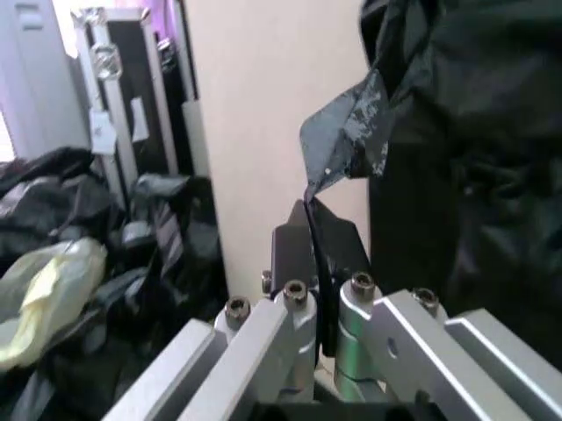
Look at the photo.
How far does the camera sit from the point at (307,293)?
About 8.7 centimetres from the camera.
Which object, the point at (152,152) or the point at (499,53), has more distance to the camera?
My answer is the point at (152,152).
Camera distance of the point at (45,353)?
Around 54.6 centimetres.
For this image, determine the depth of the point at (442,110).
26.3 centimetres or so.
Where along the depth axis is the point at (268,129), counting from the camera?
51.5 centimetres or so.
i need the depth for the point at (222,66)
Estimated at 57.2 centimetres.
